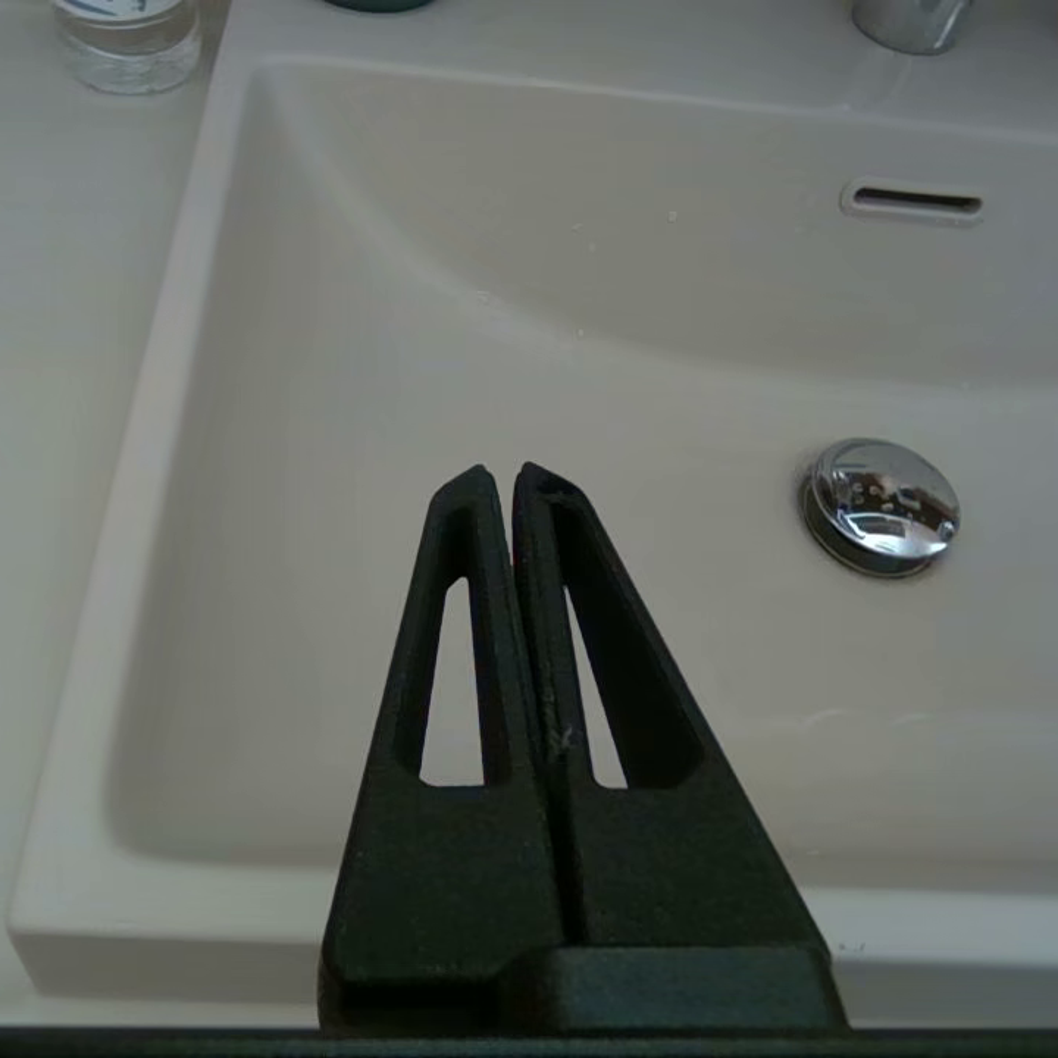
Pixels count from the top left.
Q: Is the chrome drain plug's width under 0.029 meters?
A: no
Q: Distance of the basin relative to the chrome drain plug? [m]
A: 0.130
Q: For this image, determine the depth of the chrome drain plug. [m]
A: 0.424
